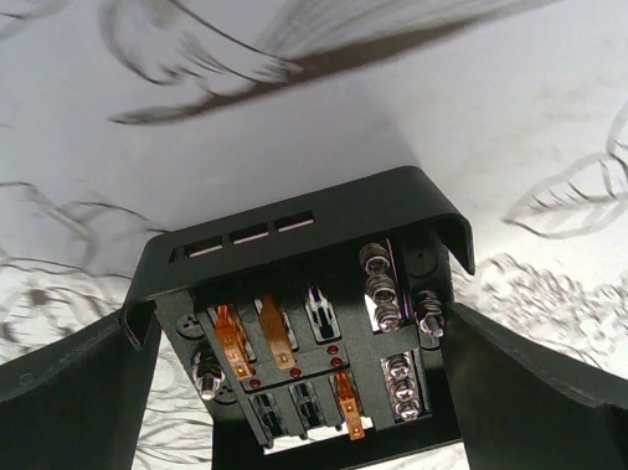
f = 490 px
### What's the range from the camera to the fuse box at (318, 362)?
Roughly 138 mm

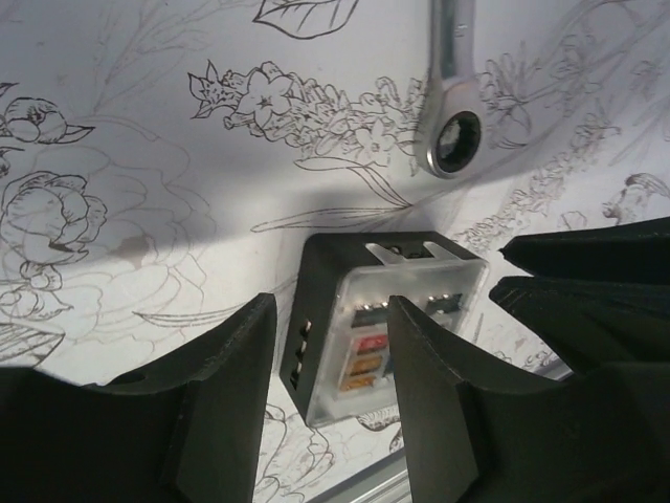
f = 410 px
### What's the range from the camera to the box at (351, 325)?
Roughly 172 mm

